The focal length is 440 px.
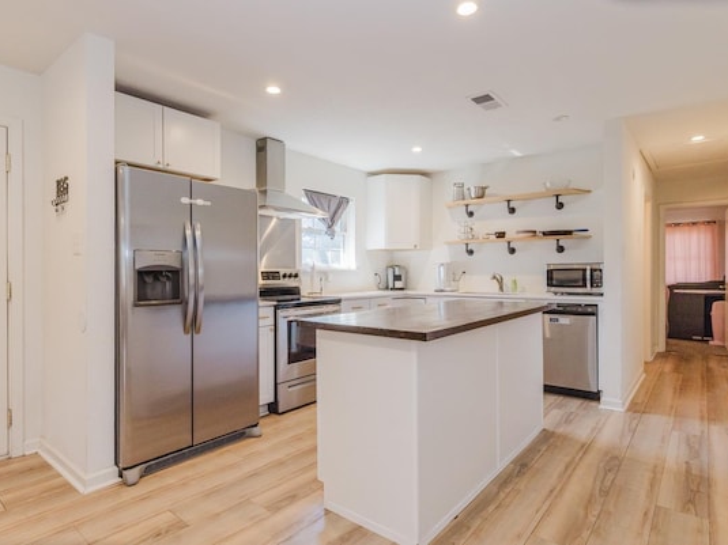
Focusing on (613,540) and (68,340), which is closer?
(613,540)

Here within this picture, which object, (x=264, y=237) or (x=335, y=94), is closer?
(x=335, y=94)

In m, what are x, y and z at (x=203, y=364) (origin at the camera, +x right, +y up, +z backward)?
(-1.01, -0.58, -2.83)

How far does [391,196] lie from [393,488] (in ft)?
13.1

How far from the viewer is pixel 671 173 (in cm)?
566

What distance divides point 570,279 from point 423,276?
1923mm

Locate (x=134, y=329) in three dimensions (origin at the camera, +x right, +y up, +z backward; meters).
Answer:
(-1.28, -0.32, -2.51)

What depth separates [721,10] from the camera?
210 cm

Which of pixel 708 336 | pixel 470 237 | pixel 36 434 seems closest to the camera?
pixel 36 434

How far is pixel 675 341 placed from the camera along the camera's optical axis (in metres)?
7.00

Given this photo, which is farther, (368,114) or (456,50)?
(368,114)

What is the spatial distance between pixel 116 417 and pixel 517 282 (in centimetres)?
407

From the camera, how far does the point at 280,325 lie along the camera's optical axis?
366cm

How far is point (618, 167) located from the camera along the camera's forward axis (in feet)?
12.0

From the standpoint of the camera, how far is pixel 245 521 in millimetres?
2080

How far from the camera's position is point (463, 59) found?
2.61 metres

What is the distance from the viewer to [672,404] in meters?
3.78

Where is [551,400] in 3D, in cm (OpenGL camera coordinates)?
(173, -117, -401)

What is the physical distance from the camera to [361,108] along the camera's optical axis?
3424 millimetres

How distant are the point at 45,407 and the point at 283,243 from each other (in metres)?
2.13

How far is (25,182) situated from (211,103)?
132 centimetres

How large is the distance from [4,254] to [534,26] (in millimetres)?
3389

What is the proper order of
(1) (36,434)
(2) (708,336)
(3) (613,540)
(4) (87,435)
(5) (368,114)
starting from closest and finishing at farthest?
(3) (613,540)
(4) (87,435)
(1) (36,434)
(5) (368,114)
(2) (708,336)
